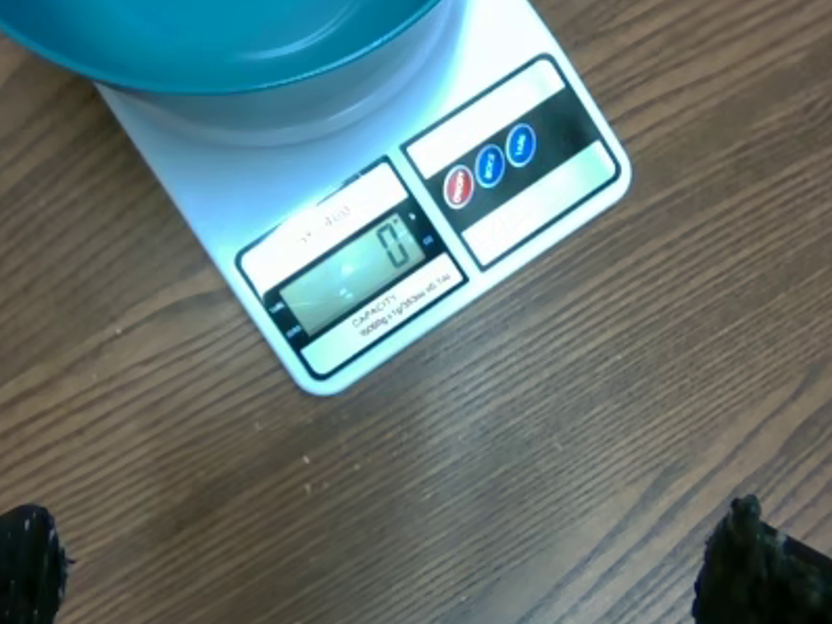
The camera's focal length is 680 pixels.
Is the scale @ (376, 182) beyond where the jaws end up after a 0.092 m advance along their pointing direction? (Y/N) Y
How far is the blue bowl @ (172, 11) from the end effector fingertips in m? ~0.206 m
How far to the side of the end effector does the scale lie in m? left by 0.006 m
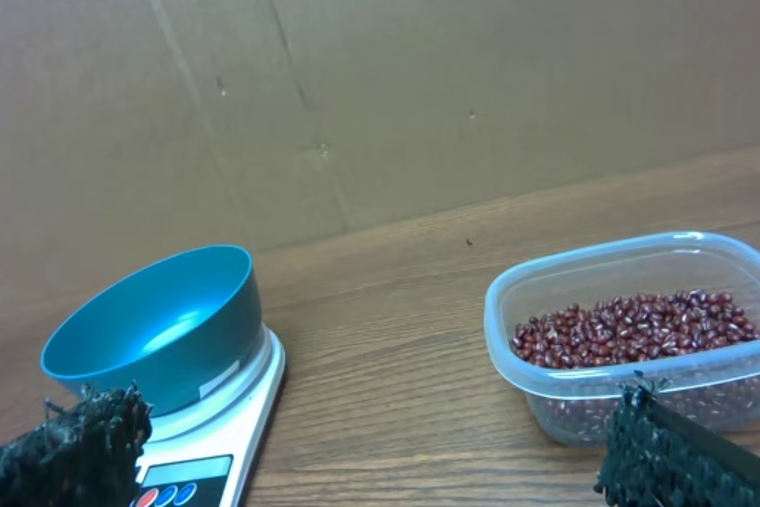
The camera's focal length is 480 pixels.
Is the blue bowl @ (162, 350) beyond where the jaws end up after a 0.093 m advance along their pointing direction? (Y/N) Y
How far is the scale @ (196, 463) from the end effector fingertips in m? ~0.289 m
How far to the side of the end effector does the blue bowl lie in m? left by 0.145 m
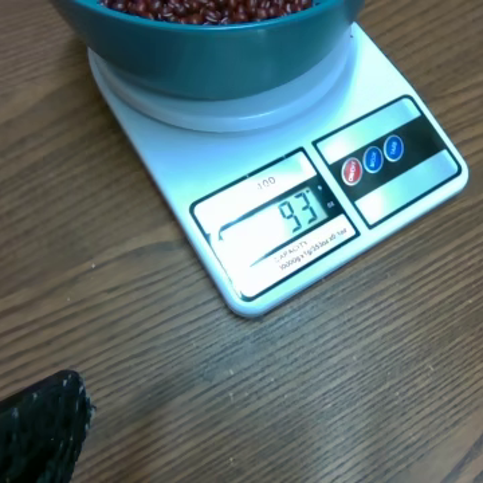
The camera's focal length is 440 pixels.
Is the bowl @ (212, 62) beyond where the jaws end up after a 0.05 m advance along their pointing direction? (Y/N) Y
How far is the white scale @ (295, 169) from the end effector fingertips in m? ~0.148 m
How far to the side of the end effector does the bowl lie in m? left by 0.034 m
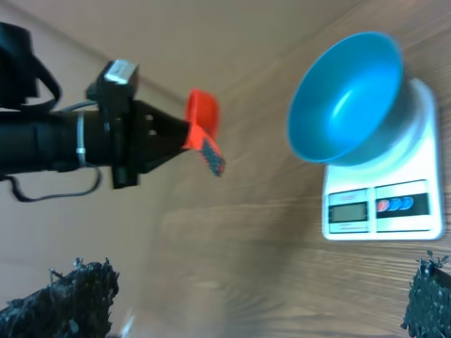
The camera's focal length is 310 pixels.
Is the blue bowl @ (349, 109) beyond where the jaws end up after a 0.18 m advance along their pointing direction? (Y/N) Y
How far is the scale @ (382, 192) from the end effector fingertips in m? ~0.303 m
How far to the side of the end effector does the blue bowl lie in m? right by 0.114 m
